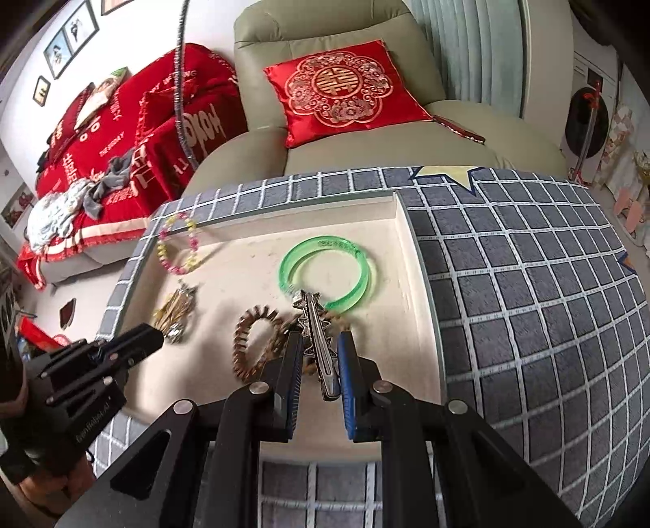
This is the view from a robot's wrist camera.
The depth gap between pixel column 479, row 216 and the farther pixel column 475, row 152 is 19.3 centimeters.
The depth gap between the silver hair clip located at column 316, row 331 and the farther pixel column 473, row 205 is 10.2 centimeters.
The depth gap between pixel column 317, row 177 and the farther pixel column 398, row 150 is 16.2 centimeters.
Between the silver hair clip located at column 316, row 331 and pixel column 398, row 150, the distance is 49.1 centimeters.
